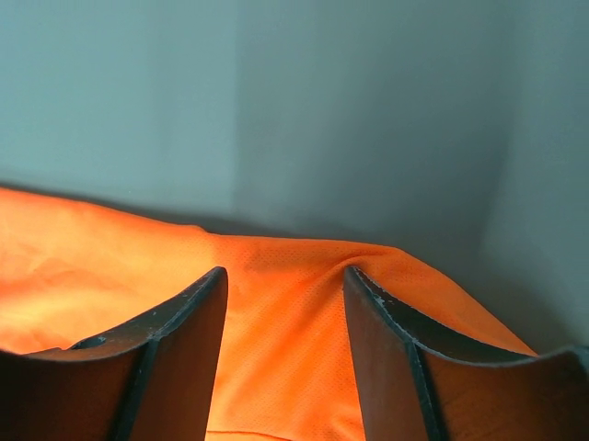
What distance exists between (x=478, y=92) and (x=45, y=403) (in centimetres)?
13.2

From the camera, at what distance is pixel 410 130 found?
0.127 meters

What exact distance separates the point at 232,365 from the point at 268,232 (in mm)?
64

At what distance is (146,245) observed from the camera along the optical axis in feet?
0.597

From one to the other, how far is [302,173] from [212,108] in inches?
2.10

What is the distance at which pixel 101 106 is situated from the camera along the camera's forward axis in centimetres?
19.7

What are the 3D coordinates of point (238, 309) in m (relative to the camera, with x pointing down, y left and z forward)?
(0.038, 0.025, 0.162)

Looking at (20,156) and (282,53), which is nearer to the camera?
(282,53)

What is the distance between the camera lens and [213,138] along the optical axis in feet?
0.548

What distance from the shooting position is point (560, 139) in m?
0.108

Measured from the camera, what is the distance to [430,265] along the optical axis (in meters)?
0.134

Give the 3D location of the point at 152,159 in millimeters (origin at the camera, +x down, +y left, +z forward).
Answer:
(-34, 75, 188)

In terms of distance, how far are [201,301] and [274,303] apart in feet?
0.193

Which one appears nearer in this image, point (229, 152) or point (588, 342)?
point (588, 342)

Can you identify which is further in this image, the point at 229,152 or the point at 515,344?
the point at 229,152

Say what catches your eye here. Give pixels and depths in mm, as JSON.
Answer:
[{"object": "orange cloth", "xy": [285, 312], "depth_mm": 157}]

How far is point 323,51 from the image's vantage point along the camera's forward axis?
135mm

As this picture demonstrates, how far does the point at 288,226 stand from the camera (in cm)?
15.9
